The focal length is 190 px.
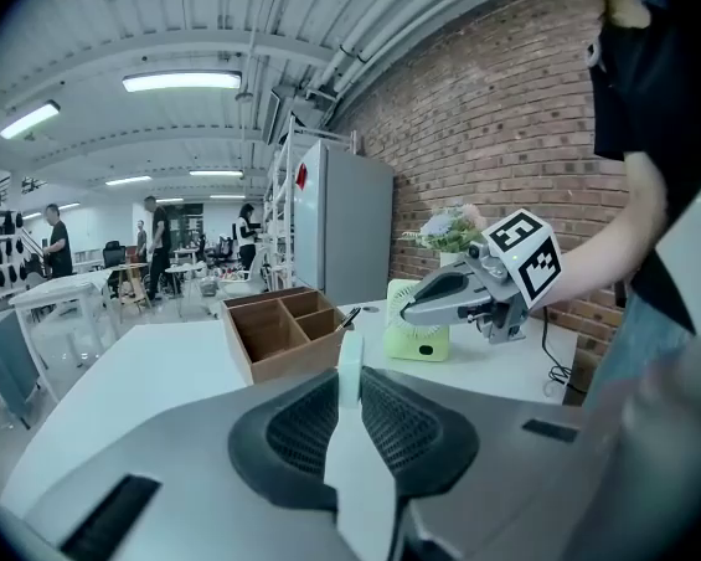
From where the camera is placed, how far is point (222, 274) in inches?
124.29

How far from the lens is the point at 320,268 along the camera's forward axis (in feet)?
3.470

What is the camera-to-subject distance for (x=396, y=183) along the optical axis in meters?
1.252

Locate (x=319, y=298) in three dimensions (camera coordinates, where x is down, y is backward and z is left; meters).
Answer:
(0.039, -0.403, 0.067)

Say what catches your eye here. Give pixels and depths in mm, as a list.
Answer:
- disc (350, 372): 103 mm

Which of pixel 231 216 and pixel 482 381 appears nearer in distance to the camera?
pixel 482 381

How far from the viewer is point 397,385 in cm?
8.6

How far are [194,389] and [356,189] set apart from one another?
1150mm

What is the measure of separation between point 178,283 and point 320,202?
12.861ft

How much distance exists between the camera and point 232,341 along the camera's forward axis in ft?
0.878

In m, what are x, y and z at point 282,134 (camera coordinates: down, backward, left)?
(-2.094, -2.190, 0.975)

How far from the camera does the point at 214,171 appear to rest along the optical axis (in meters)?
3.155

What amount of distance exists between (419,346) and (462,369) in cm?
9.2

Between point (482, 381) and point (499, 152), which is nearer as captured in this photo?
point (482, 381)

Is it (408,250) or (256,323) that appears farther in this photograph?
(408,250)

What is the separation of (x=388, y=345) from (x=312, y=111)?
2.598 meters

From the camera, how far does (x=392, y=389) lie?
0.272 feet

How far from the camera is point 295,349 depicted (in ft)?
0.840
